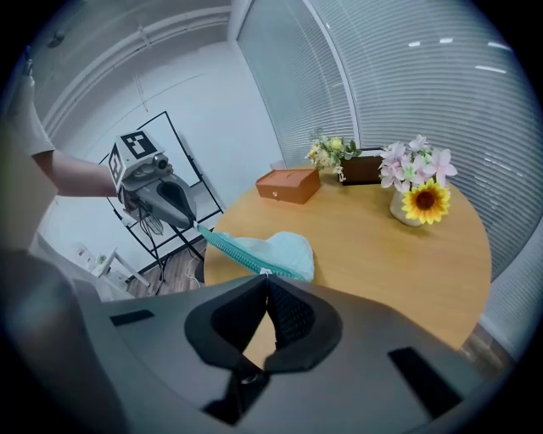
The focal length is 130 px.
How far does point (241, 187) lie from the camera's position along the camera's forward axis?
1.914m

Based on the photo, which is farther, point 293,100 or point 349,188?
point 293,100

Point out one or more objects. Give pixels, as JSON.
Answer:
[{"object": "pouch", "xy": [280, 248]}]

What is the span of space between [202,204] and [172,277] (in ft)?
3.853

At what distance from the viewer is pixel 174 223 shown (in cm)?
18.0

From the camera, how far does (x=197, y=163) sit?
1.545m

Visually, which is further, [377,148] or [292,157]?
[292,157]

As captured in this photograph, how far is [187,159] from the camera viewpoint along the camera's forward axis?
1293mm

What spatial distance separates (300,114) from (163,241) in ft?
8.035

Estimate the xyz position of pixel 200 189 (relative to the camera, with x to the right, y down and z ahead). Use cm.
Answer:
(-92.2, -32.5, 157.8)

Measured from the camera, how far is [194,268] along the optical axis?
4.984 feet

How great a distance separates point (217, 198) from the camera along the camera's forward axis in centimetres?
186.4

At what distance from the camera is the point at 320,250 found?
27.8 centimetres

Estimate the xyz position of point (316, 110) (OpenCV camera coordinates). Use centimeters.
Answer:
(37.6, -83.5, 83.6)

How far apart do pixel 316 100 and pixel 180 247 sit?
265.8cm

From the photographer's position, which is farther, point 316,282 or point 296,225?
point 296,225

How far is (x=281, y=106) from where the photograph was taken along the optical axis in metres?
1.156

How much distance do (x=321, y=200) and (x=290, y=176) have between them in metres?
0.170
